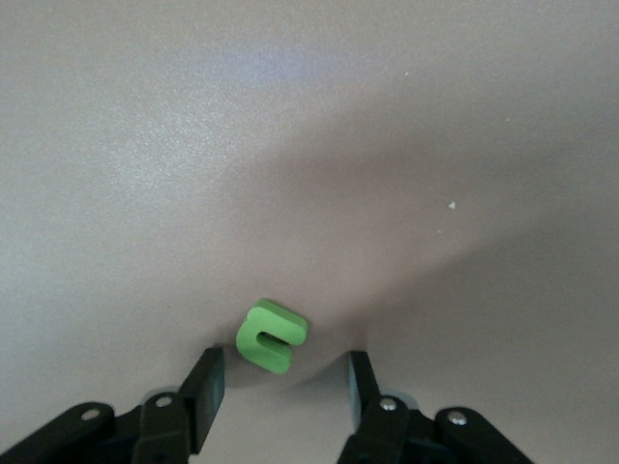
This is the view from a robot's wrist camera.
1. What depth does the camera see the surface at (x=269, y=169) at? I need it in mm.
I'd say 139 mm.
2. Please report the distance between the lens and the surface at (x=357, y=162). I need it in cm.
Approximately 13.6 cm.
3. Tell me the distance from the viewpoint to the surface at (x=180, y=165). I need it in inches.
Looks like 5.5 in.
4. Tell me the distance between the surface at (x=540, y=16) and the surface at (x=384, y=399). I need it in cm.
Somewhere around 13.4 cm.
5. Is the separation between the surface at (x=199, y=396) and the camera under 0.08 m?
No
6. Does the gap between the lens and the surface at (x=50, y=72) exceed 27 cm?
No
